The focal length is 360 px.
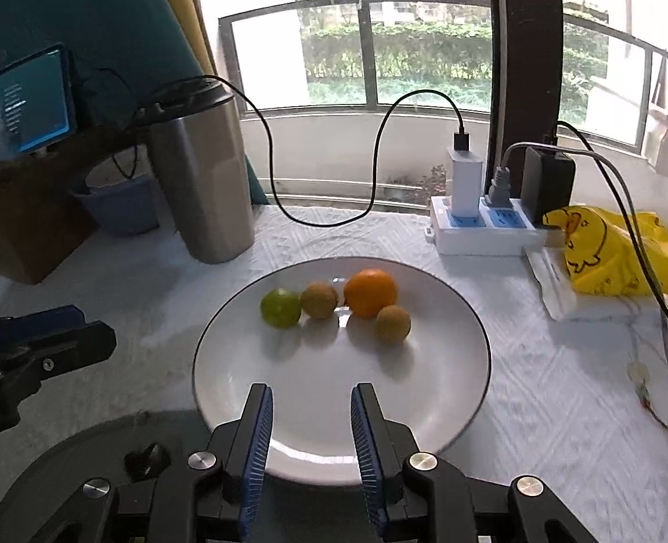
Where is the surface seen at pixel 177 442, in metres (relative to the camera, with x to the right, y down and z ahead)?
(-0.094, 0.103, 0.184)

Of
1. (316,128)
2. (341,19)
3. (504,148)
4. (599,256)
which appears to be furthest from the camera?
(316,128)

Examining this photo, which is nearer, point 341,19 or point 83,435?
point 83,435

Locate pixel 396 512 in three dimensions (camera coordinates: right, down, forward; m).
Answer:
(0.014, 0.051, 0.064)

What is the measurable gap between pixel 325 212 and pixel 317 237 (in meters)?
0.050

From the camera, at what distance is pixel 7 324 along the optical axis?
0.417 feet

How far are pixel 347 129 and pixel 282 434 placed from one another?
177.3 cm

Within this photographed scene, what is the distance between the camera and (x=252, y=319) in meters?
0.248

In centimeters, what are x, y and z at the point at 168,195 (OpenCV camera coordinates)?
(-15.0, -7.2, 29.6)

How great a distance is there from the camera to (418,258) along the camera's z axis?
31.8 centimetres

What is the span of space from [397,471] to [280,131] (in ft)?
6.465

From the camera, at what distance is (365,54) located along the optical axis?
155.6cm

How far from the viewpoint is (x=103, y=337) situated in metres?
0.137

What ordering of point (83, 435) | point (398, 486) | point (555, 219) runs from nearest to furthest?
1. point (398, 486)
2. point (83, 435)
3. point (555, 219)

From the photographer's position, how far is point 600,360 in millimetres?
201

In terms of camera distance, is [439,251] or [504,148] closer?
[439,251]

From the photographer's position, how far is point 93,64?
1.258 feet

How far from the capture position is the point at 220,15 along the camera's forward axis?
1.535 metres

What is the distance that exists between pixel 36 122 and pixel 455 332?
23.01 inches

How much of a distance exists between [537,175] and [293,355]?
0.839 ft

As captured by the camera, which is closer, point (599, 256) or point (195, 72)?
point (599, 256)

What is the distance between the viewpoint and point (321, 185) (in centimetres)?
192.1

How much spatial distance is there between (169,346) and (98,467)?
0.111 m
